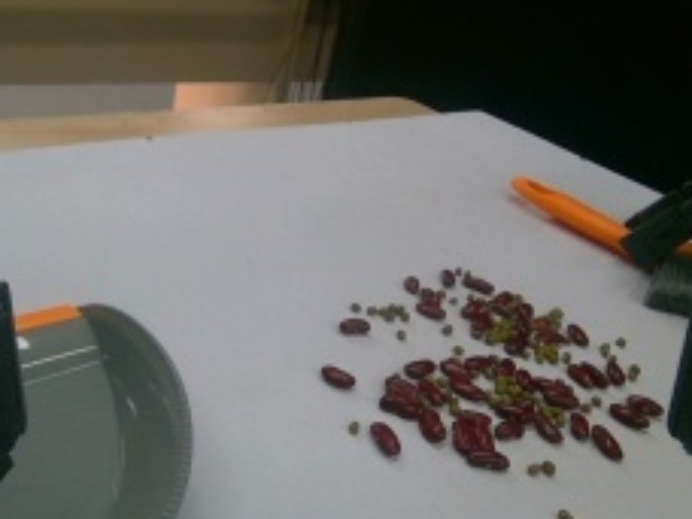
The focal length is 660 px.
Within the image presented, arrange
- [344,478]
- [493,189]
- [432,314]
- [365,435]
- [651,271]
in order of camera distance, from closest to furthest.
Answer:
1. [344,478]
2. [365,435]
3. [432,314]
4. [651,271]
5. [493,189]

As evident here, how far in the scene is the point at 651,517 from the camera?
25.2 centimetres

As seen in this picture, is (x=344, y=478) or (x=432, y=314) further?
(x=432, y=314)

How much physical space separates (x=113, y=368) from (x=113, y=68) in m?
1.523

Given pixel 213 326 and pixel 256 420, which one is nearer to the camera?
pixel 256 420

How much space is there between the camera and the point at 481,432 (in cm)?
26.7

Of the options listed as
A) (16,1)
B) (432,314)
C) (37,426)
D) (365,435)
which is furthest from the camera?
(16,1)

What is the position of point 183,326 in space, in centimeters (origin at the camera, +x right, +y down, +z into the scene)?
(-7.1, 2.9, 28.2)

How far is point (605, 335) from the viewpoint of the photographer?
1.204 feet

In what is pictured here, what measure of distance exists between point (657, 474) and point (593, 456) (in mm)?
26

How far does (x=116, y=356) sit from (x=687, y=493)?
0.230 meters

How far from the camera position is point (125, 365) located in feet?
0.763

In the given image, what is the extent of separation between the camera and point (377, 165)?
514mm

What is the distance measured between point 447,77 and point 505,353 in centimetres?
101.1

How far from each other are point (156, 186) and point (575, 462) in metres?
0.272

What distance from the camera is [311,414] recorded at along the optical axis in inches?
10.02

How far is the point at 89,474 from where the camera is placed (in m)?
0.199

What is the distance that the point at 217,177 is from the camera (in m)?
0.427

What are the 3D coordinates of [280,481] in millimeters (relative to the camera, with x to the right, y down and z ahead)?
(-22, 76, 221)

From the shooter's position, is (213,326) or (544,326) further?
(544,326)

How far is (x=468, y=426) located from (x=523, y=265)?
0.174 meters

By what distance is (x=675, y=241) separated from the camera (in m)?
0.439

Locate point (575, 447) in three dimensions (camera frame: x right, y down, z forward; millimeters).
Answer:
(93, 78, 277)
